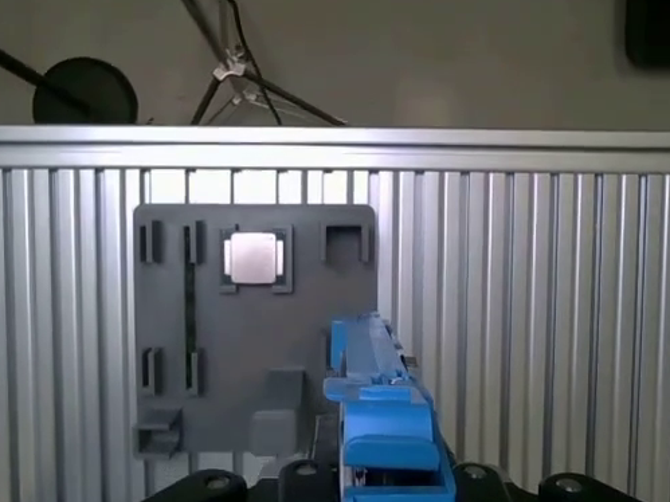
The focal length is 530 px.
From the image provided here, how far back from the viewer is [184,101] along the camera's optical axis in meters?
1.258

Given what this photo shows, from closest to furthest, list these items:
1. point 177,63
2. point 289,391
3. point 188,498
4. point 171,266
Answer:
point 188,498
point 289,391
point 171,266
point 177,63

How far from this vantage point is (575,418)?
47.2cm

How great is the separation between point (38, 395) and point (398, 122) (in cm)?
104.3

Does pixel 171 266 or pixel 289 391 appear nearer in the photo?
pixel 289 391

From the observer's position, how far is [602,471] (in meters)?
0.471

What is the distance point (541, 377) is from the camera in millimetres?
472

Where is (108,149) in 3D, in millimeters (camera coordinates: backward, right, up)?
(-460, -197, 88)

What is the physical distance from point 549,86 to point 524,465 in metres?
1.108

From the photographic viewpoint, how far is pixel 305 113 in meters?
1.245

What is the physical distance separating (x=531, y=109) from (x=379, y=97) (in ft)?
1.235

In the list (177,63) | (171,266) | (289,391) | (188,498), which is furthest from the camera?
(177,63)

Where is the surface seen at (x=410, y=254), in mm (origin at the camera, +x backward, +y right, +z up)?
(-473, 66, -3)

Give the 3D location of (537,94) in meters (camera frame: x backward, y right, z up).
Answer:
(-1.326, 0.499, 0.385)

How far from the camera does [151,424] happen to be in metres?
0.417

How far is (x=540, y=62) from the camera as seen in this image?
1.332m

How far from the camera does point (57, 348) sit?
44.8 cm

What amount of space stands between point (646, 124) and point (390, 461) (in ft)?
4.897

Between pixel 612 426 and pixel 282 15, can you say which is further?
pixel 282 15

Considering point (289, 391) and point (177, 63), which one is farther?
point (177, 63)

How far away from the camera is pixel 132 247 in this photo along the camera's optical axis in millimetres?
454

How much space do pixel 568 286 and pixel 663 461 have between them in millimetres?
180

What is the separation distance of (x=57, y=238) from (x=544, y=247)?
42.8cm
